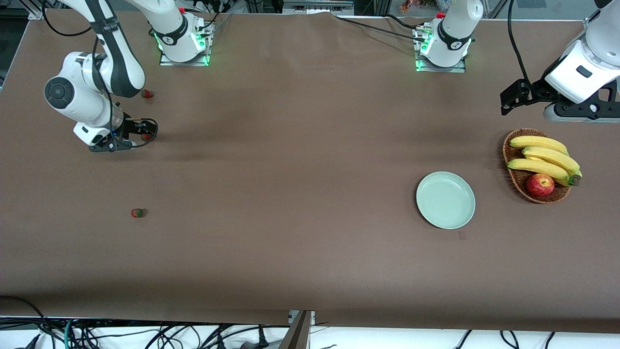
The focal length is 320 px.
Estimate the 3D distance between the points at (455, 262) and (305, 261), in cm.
47.8
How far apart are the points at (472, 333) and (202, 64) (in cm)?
132.8
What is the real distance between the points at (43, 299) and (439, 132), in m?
1.420
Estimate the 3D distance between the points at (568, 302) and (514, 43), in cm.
98.0
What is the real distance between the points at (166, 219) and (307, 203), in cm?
47.3
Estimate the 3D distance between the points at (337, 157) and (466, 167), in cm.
45.3
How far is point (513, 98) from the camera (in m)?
0.597
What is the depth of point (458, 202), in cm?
106.8
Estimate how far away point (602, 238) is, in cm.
103.7
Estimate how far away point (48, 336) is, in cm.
95.1
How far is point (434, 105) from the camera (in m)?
1.192
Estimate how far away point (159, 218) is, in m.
1.059
